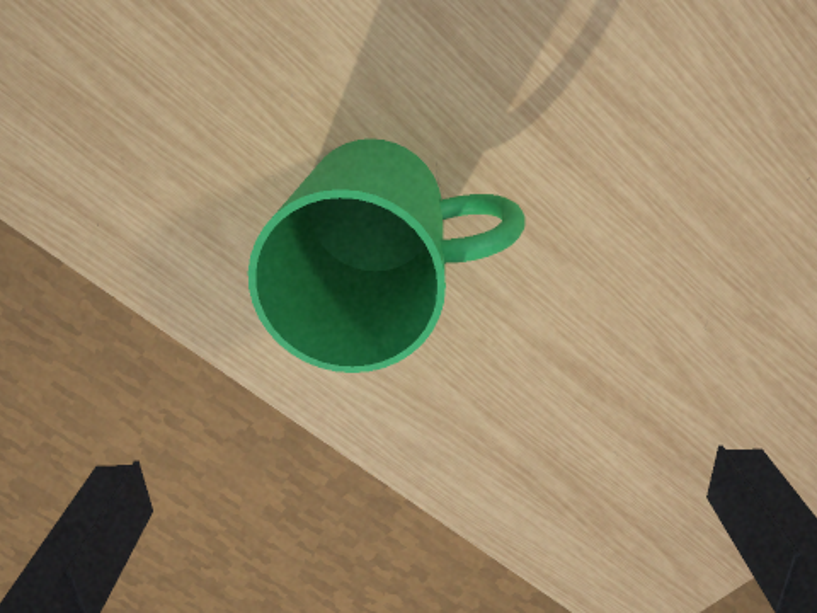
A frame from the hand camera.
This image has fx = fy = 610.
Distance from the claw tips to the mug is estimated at 0.232 metres.
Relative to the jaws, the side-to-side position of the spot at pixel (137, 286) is 0.165 metres to the left.
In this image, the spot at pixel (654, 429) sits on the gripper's right.
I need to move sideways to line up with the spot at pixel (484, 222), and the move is 0.035 metres to the right.
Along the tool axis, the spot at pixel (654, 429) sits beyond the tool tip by 0.222 metres.
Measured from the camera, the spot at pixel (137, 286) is 0.356 metres away.
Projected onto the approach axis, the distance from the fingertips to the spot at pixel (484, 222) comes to 0.228 metres.
